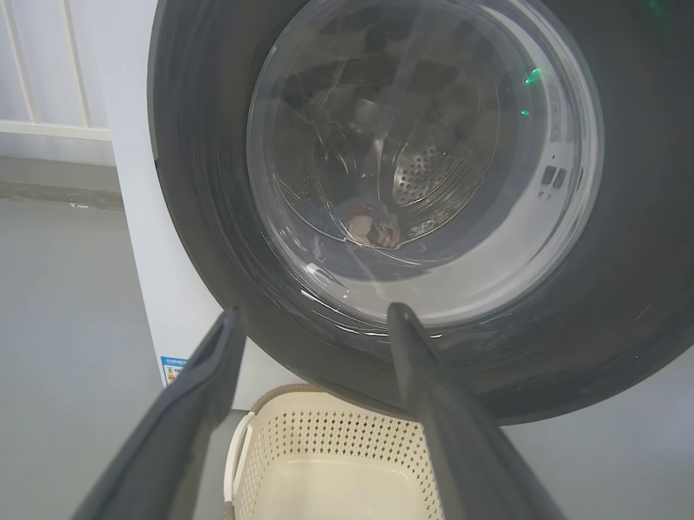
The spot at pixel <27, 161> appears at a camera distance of 101.8 cm.
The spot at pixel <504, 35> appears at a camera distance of 32.7 cm.
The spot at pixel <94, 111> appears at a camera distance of 91.0 cm.
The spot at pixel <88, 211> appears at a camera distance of 98.5 cm.
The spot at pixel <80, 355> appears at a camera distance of 63.8 cm.
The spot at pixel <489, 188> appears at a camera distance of 42.7 cm.
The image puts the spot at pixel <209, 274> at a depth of 39.3 cm.
